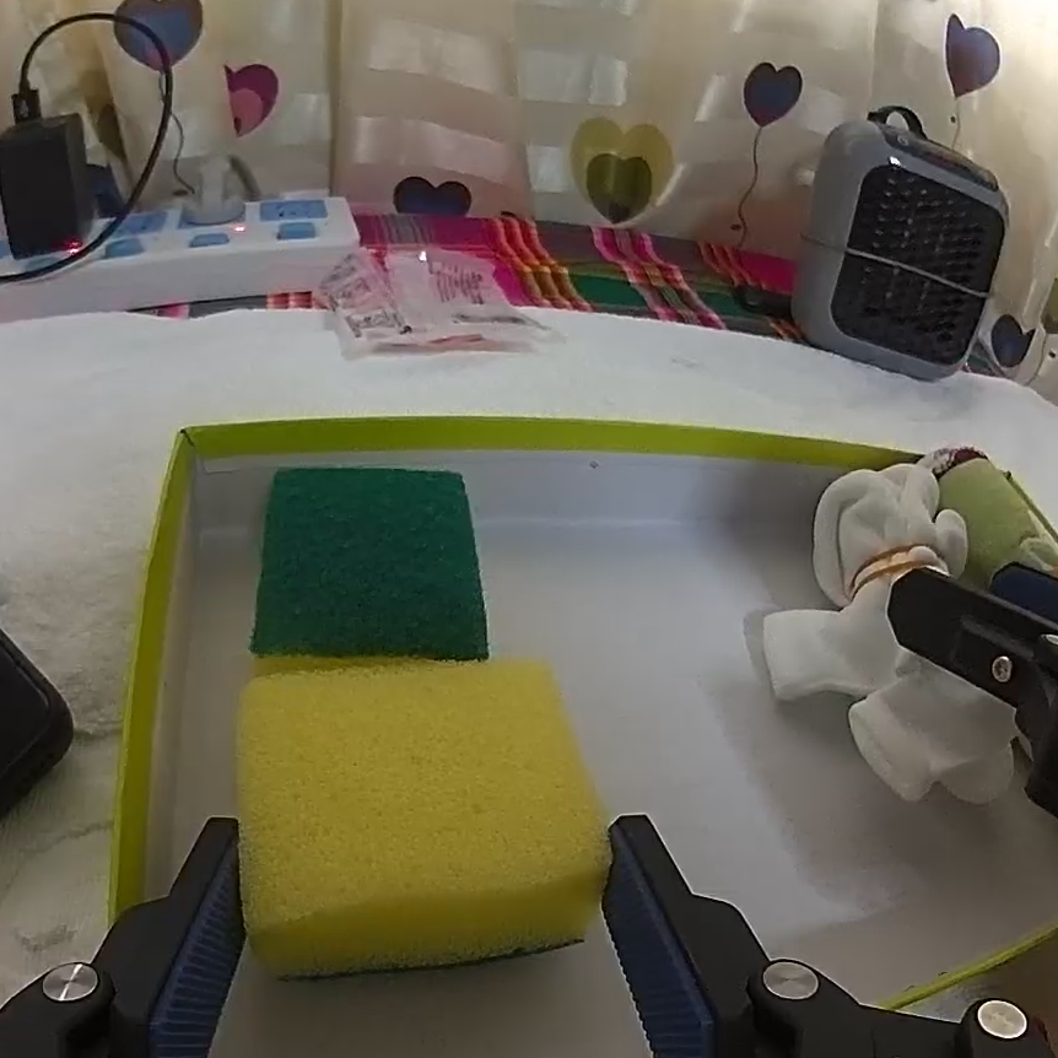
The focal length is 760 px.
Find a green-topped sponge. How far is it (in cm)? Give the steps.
Pixel: (371, 566)
Edges: (260, 561), (479, 565)
Apparent size = √((479 - 260)² + (565 - 561)²) = 219 px
True size ≈ 4.5 cm
Depth = focal length × true size / apparent size = 760 × 4.5 / 219 = 15.6 cm
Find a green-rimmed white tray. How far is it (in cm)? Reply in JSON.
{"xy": [673, 566], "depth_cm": 19.9}
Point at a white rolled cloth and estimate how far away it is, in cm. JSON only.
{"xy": [881, 627], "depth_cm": 16.0}
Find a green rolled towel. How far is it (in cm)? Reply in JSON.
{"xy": [998, 529], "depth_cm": 17.1}
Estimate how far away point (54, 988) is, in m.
0.073
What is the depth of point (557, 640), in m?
0.181
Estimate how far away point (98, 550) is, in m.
0.192
